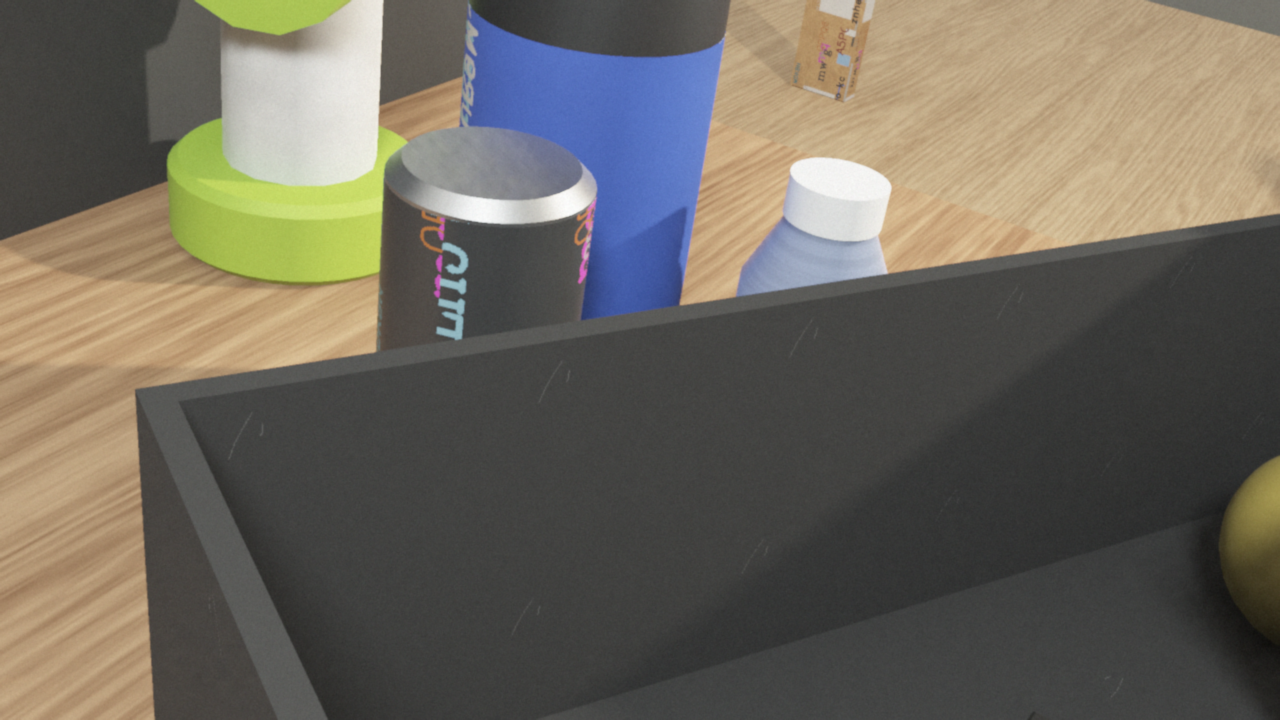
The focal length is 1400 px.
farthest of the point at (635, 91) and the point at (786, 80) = the point at (786, 80)
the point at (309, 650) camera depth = 12.4 inches
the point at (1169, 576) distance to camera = 18.1 inches
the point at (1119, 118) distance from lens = 139.0 inches
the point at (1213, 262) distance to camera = 16.3 inches
